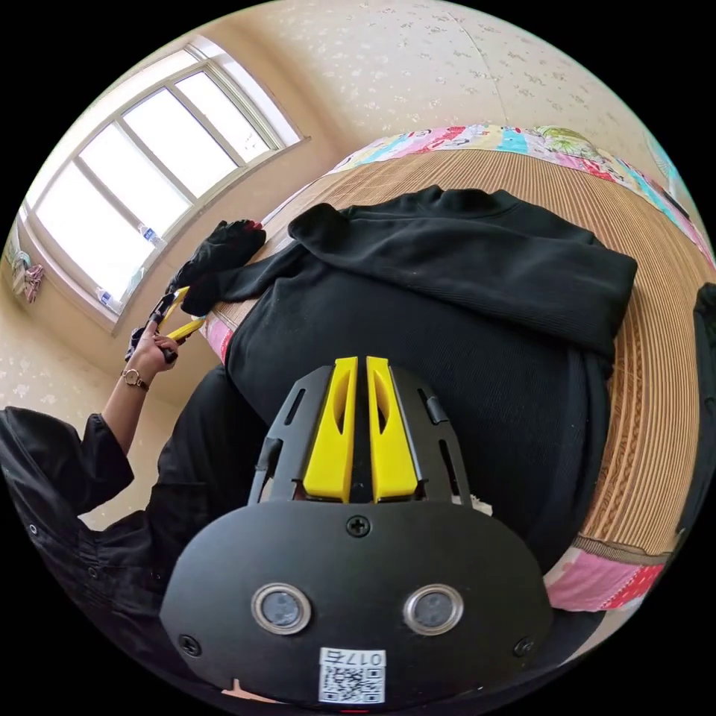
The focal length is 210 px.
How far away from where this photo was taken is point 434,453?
68 millimetres

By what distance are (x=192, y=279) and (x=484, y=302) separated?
0.674 m

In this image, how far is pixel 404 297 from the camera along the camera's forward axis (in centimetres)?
18.9

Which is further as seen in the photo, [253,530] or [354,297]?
[354,297]

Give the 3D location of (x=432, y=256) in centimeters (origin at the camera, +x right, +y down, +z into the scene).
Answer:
(7.6, -11.4, 19.5)

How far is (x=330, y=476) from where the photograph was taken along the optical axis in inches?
2.44

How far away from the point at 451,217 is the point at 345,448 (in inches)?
11.74

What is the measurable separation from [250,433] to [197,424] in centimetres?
9.8

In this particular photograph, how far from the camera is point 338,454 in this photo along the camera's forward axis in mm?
69

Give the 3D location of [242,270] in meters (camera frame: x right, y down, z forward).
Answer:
(-0.303, -0.246, 0.463)

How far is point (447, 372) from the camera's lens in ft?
0.467

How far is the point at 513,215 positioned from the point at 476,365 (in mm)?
229

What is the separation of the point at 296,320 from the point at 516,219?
0.303 m

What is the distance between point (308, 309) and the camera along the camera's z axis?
237 mm

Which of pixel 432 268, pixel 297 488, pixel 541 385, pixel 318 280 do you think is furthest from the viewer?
pixel 318 280

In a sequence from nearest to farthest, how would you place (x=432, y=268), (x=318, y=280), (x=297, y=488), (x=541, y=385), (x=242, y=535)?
(x=242, y=535) → (x=297, y=488) → (x=541, y=385) → (x=432, y=268) → (x=318, y=280)

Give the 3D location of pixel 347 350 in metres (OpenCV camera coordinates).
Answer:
(-0.011, -0.013, 0.186)

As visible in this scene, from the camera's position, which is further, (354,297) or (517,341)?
(354,297)

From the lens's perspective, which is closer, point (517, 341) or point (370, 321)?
point (517, 341)

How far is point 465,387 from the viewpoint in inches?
5.22

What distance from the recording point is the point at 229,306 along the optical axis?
0.428m

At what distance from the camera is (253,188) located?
1.005 meters

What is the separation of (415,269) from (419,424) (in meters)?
0.171
